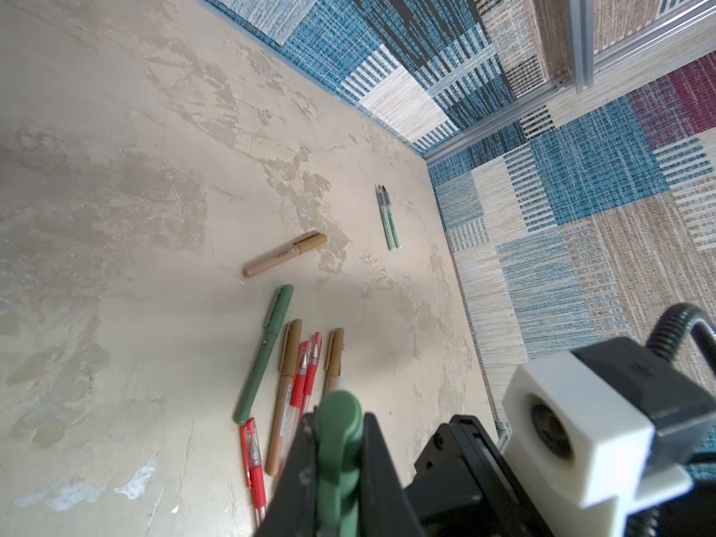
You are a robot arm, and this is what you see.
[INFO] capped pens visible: yes
